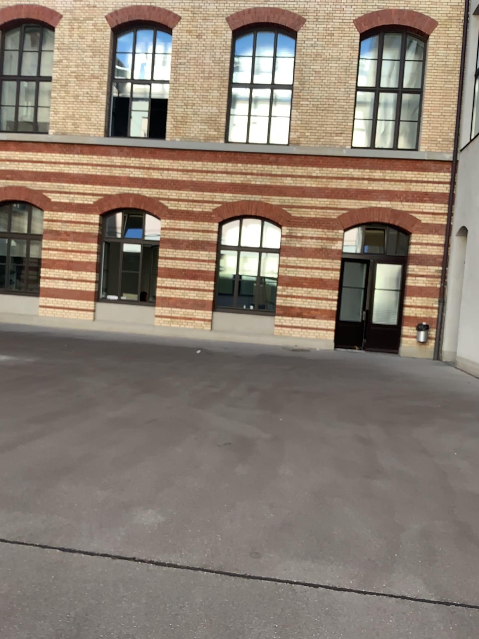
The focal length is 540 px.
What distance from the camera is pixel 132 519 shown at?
9.88ft

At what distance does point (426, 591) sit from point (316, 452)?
85.8 inches

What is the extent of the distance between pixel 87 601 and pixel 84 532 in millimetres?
630

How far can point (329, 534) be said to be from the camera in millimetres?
3014

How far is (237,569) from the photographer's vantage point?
255 centimetres

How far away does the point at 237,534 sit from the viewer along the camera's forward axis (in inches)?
115

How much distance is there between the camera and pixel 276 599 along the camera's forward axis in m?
2.34

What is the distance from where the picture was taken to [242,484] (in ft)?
12.3

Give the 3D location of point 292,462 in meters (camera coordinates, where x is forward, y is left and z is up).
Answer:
(4.33, -0.42, -1.16)

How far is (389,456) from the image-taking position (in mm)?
4668

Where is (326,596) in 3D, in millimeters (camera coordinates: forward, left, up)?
(2381, -383, -1238)

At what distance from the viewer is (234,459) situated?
4.28 metres

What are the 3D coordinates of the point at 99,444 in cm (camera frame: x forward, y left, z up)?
(445, 117, -105)

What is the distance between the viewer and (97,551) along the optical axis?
102 inches
